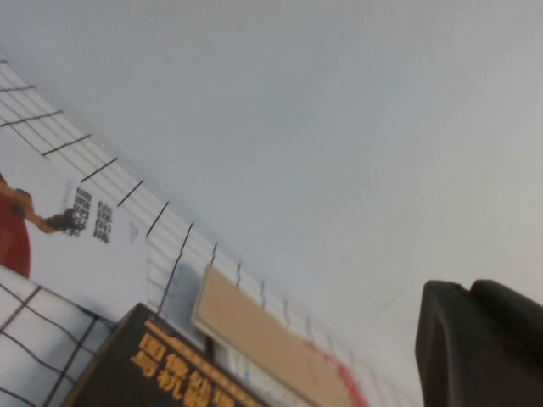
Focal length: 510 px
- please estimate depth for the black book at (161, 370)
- 363 mm
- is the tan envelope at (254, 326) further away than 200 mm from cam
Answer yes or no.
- yes
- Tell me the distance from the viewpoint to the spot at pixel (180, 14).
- 657 mm
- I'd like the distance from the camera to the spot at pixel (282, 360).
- 537 mm
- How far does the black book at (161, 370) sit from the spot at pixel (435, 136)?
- 494 mm
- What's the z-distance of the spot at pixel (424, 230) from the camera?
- 747 mm
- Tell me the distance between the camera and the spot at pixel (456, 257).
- 764 mm
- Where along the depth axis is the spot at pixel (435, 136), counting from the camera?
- 693 mm
